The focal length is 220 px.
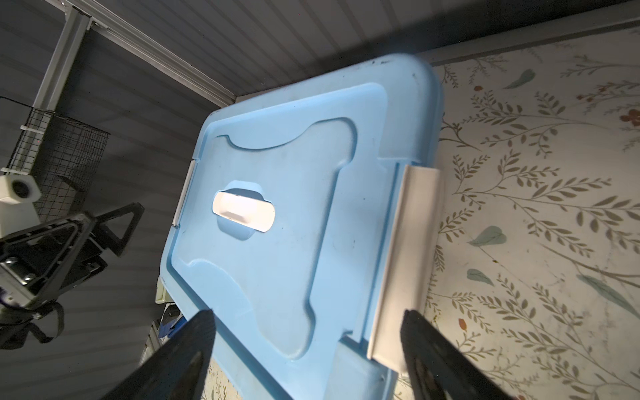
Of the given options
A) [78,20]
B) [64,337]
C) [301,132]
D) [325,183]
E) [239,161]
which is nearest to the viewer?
[325,183]

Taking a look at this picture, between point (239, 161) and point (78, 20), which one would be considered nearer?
point (239, 161)

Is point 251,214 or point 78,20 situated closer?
point 251,214

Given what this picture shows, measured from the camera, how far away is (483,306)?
0.221m

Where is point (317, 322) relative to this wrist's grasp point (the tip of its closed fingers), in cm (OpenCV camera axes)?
(0.6, 2.2, 4.2)

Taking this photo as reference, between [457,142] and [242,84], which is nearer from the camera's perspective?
[457,142]

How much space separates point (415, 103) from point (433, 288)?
209mm

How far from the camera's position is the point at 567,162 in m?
0.207

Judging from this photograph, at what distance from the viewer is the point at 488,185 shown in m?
0.241

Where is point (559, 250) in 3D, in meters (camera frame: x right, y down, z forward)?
(0.221, 0.046, 0.197)

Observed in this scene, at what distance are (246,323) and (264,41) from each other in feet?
1.569

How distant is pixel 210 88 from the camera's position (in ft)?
2.373

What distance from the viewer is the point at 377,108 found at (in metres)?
0.142

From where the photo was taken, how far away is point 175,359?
2.64 inches

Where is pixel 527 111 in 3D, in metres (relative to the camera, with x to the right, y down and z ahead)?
(0.231, -0.082, 0.235)

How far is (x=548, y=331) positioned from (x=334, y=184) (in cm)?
22.3

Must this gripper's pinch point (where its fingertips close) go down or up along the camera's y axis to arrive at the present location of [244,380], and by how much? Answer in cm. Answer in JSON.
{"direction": "down", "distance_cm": 7.1}

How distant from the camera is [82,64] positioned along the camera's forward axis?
1.747 feet

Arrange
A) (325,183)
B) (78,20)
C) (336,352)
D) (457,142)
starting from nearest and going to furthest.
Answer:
(336,352), (325,183), (457,142), (78,20)

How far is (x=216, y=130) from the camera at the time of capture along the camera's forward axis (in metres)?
0.309

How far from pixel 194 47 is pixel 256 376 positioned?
2.197ft

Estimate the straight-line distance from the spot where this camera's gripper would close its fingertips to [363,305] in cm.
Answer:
3.9

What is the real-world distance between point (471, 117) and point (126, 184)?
2.602ft

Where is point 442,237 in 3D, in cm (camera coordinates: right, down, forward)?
(15.4, 4.5, 25.7)

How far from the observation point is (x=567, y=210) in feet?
0.654

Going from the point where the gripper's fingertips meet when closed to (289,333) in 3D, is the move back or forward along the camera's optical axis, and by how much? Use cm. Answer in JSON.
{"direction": "forward", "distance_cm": 5.3}

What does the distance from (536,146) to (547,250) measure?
0.096 m
